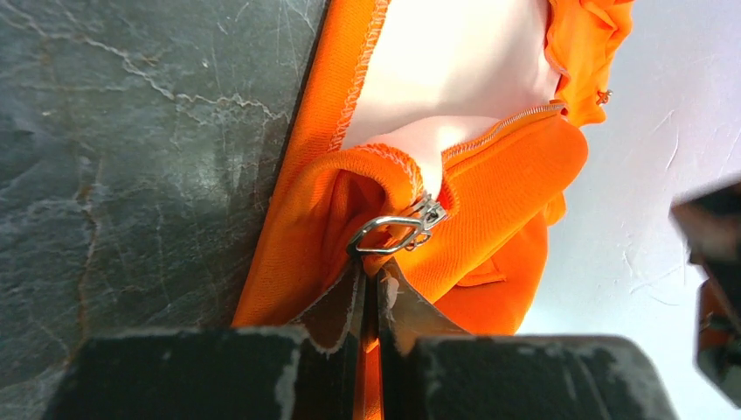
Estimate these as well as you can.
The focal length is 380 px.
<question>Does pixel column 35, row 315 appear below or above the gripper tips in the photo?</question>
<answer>below</answer>
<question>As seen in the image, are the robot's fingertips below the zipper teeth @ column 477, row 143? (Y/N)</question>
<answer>Y</answer>
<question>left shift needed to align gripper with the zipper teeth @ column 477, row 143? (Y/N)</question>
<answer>N</answer>
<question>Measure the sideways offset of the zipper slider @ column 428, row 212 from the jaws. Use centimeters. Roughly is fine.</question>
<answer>right 2cm</answer>
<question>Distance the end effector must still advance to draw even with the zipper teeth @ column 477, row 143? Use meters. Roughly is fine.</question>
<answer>0.07m</answer>
